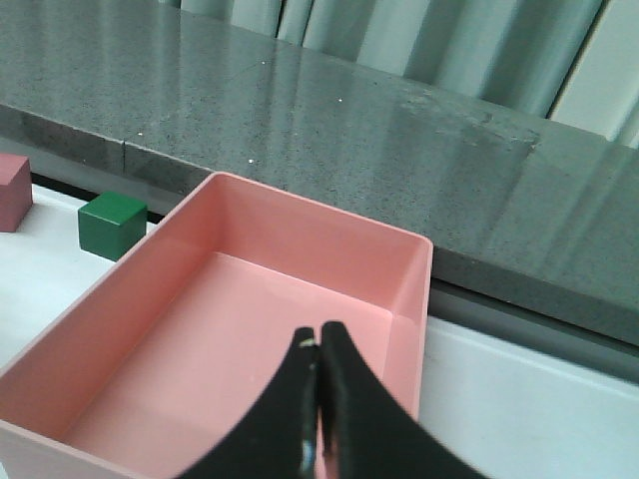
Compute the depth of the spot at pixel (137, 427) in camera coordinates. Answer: 363 mm
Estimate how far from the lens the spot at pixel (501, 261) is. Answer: 503 mm
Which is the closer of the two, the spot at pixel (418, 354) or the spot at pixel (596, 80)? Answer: The spot at pixel (418, 354)
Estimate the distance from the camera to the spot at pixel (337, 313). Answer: 513 mm
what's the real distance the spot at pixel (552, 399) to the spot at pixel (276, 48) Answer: 823 mm
